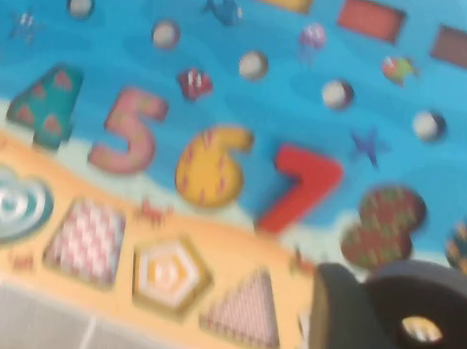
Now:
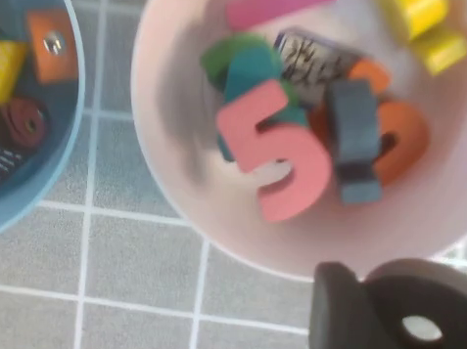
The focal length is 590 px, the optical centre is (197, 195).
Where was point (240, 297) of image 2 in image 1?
out of view
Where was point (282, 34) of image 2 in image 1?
out of view
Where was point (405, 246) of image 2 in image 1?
out of view
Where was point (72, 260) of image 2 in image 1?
out of view
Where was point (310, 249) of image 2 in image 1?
out of view
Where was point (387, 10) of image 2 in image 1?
out of view
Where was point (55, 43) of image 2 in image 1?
out of view
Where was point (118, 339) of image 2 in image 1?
out of view
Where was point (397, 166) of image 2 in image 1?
out of view
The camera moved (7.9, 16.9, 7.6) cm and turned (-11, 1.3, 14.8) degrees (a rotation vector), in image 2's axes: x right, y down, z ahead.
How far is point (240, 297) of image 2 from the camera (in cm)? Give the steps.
Same point in image 1: out of view, so can't triangulate
Estimated depth ≈ 23.7 cm
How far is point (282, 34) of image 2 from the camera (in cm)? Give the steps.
Same point in image 1: out of view, so can't triangulate
Estimated depth ≈ 20.7 cm
